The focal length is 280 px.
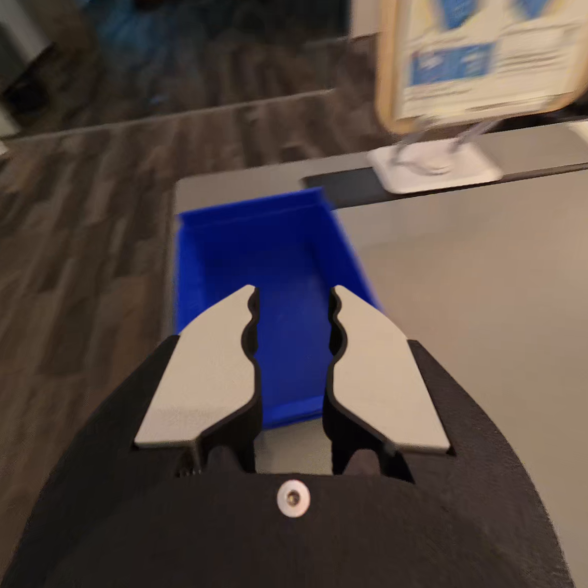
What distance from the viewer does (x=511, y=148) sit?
62.1 centimetres

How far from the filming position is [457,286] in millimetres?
421

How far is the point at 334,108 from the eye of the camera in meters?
2.364

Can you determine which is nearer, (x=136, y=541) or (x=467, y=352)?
(x=136, y=541)

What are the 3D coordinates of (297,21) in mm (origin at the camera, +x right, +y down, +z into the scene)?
(61, -3601, 3841)

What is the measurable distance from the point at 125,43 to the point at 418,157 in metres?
5.045

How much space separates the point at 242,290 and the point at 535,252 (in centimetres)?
53.7

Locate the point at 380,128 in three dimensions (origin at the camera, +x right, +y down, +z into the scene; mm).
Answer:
(655, -1220, 2113)

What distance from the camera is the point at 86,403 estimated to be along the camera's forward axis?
107.3 cm

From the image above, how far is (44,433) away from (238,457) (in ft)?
3.902

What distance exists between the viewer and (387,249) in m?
0.472

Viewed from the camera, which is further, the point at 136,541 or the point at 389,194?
the point at 389,194

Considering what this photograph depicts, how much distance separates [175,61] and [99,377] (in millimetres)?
3739

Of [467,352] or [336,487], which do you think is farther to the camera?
[467,352]

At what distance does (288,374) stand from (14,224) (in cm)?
229.9

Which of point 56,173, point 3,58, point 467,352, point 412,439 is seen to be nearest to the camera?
point 412,439

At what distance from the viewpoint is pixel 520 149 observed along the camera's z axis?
2.021ft

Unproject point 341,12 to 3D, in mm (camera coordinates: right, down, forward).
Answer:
(653, -3747, 3874)

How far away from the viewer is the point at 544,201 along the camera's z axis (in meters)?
0.518

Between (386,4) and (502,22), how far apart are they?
0.169 m

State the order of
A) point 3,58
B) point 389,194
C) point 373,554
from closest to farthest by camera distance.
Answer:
point 373,554, point 389,194, point 3,58

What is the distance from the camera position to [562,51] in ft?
1.375

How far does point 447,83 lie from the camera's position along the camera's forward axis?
1.371ft
